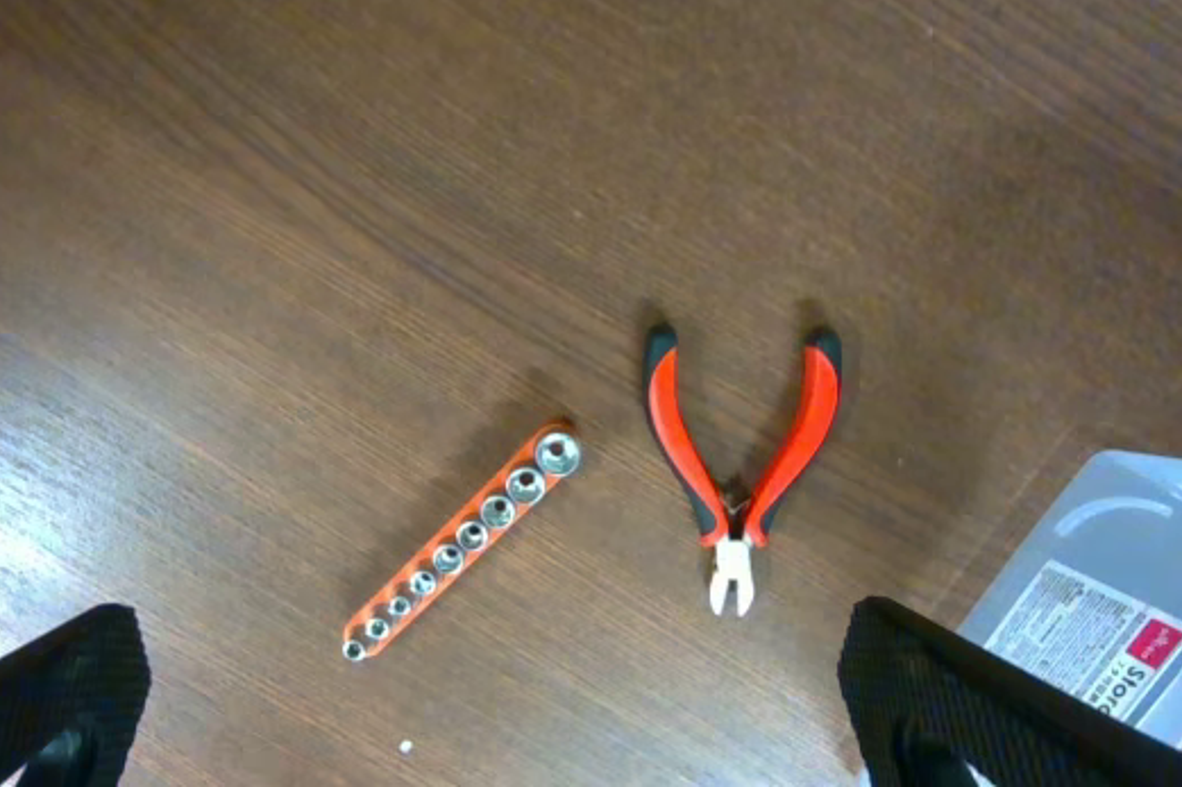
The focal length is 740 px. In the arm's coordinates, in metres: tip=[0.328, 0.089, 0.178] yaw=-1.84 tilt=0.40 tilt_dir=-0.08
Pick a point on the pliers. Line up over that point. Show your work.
Pliers: pixel (736, 525)
Spot straight below the gripper: (532, 443)
Gap right in the image ≈ 0.074 m
Gap up in the image ≈ -0.029 m
Image right, in the arm's axes = (cos(yaw), sin(yaw)) = (cos(-1.84), sin(-1.84)) = (-0.266, -0.964)
Image up, in the arm's axes = (-sin(yaw), cos(yaw)) = (0.964, -0.266)
Move = gap right × image right + gap up × image up = 0.074 × (-0.266, -0.964) + (-0.029) × (0.964, -0.266) = (-0.048, -0.064) m
Target = tip + move = (0.328, 0.089) + (-0.048, -0.064) = (0.280, 0.025) m
Length of the move = √((-0.048)² + (-0.064)²) = 0.080 m
Lined up already (within 0.02 m)? 0.080 ≥ 0.02, so no
